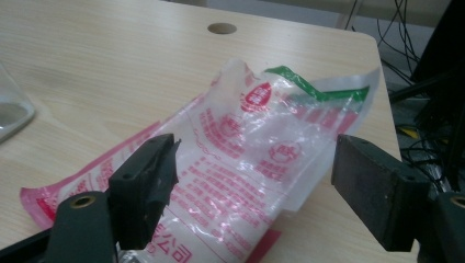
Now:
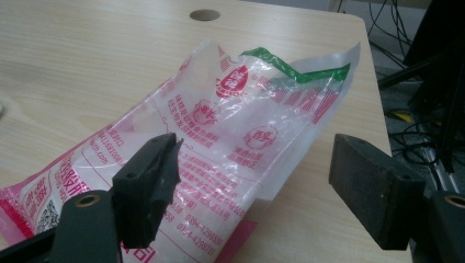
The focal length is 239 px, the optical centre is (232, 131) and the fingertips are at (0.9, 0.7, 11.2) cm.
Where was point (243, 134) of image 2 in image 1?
[268, 147]
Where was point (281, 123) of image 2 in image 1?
[303, 139]
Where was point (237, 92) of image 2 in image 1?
[261, 107]
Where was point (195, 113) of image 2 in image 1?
[222, 126]
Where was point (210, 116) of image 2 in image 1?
[235, 129]
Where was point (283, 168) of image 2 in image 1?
[307, 182]
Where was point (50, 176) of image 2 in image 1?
[92, 179]
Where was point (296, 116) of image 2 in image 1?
[318, 133]
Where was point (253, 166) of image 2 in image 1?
[279, 178]
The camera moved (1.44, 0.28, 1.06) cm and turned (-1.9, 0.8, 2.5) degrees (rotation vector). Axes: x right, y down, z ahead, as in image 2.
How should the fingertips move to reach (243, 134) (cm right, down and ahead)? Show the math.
Match in image 1: (268, 147)
Lens distortion: small
Without the rotation = (268, 147) rotated by (1.9, -0.8, -2.5) degrees = (265, 138)
Parallax in x = 265 − 243 = 22 px
Pixels from centre = 265 − 232 = 33 px
Depth = (focal length × move right − pixels from centre × move ahead) ÷ parallax = (239 × 1.44 − 33 × 1.06) ÷ 22 = (344.16 − 34.98) ÷ 22 = 309.18 ÷ 22 = 14.1 cm
Right of the camera = (x − centre x) × depth ÷ focal length = (243 − 232) × 14.1 ÷ 239 = 0.6 cm
Down from the camera = (y − centre y) × depth ÷ focal length = (134 − 131) × 14.1 ÷ 239 = 0.2 cm
Offset = (right, down, depth) − fingertips = (0.6, 0.2, 14.1) − (0.9, 0.7, 11.2) = (-0.3, -0.5, 2.9) cm
Would the fingertips close on that exact spot? no
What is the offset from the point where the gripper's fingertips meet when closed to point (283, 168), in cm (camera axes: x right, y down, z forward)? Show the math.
Match in image 1: (307, 182)
Lens distortion: small
Without the rotation = (307, 182) rotated by (1.9, -0.8, -2.5) degrees = (305, 170)
Parallax in x = 305 − 283 = 22 px
Pixels from centre = 305 − 232 = 73 px
Depth = (focal length × move right − pixels from centre × move ahead) ÷ parallax = (239 × 1.44 − 73 × 1.06) ÷ 22 = (344.16 − 77.38) ÷ 22 = 266.78 ÷ 22 = 12.1 cm
Right of the camera = (x − centre x) × depth ÷ focal length = (283 − 232) × 12.1 ÷ 239 = 2.6 cm
Down from the camera = (y − centre y) × depth ÷ focal length = (168 − 131) × 12.1 ÷ 239 = 1.9 cm
Offset = (right, down, depth) − fingertips = (2.6, 1.9, 12.1) − (0.9, 0.7, 11.2) = (1.7, 1.2, 0.9) cm
Would the fingertips close on that exact spot? maybe
